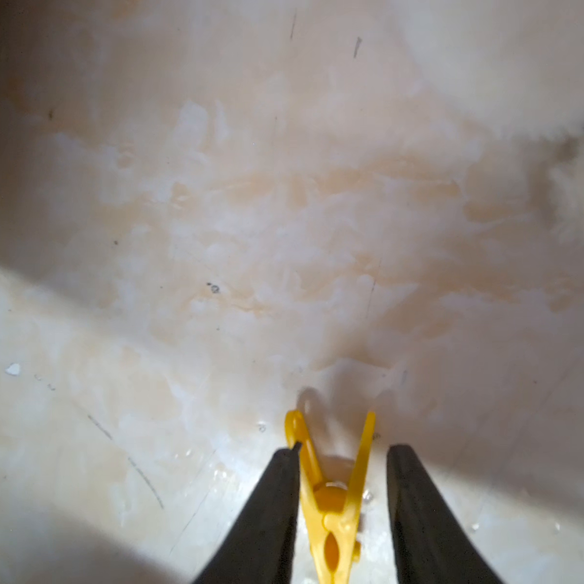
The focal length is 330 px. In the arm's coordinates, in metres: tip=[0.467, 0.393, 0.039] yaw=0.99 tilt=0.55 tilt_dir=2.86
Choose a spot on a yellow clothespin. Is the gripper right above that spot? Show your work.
Yellow clothespin: pixel (332, 510)
Where the gripper would land: (358, 466)
Error right in the image ≈ -0.008 m
Error up in the image ≈ -0.014 m
Image right, in the arm's axes = (cos(yaw), sin(yaw)) = (cos(0.99), sin(0.99)) = (0.549, 0.836)
Image up, in the arm's axes = (-sin(yaw), cos(yaw)) = (-0.836, 0.549)
Move = error right × image right + error up × image up = -0.008 × (0.549, 0.836) + (-0.014) × (-0.836, 0.549) = (0.007, -0.014) m
Target = tip + move = (0.467, 0.393) + (0.007, -0.014) = (0.474, 0.379) m
Distance to move = √(0.007² + (-0.014)²) = 0.016 m
Lined up (within 0.02 m)? 0.016 < 0.02, so yes
